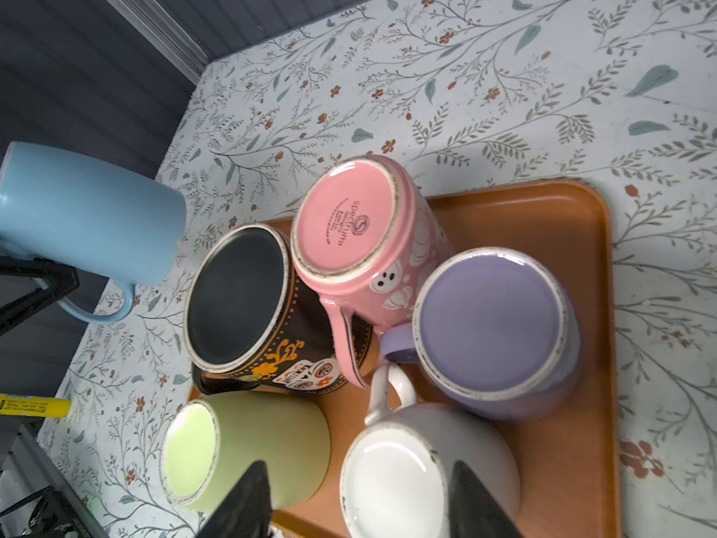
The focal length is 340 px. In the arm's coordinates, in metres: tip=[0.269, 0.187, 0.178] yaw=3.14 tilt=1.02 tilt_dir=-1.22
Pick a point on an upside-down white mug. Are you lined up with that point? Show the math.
Upside-down white mug: at (395, 494)
Going straight down, the gripper lands at: (428, 474)
Gap right in the picture ≈ -0.016 m
Gap up in the picture ≈ -0.007 m
Picture right, in the arm's axes = (cos(yaw), sin(yaw)) = (cos(3.14), sin(3.14)) = (-1.000, 0.002)
Picture up, in the arm's axes = (-sin(yaw), cos(yaw)) = (-0.002, -1.000)
Move = gap right × picture right + gap up × picture up = -0.016 × (-1.000, 0.002) + (-0.007) × (-0.002, -1.000) = (0.016, 0.007) m
Target = tip + move = (0.269, 0.187) + (0.016, 0.007) = (0.285, 0.194) m
Length of the move = √(0.016² + 0.007²) = 0.017 m
Lined up (within 0.02 m)? 0.017 < 0.02, so yes
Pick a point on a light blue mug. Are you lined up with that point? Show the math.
Light blue mug: at (84, 214)
Going straight down, the gripper lands at: (428, 474)
Gap right in the picture ≈ -0.200 m
Gap up in the picture ≈ 0.150 m
Picture right, in the arm's axes = (cos(yaw), sin(yaw)) = (cos(3.14), sin(3.14)) = (-1.000, 0.002)
Picture up, in the arm's axes = (-sin(yaw), cos(yaw)) = (-0.002, -1.000)
Move = gap right × picture right + gap up × picture up = -0.200 × (-1.000, 0.002) + 0.150 × (-0.002, -1.000) = (0.200, -0.150) m
Target = tip + move = (0.269, 0.187) + (0.200, -0.150) = (0.469, 0.037) m
Length of the move = √(0.200² + (-0.150)²) = 0.250 m
Lined up (within 0.02 m)? 0.250 ≥ 0.02, so no
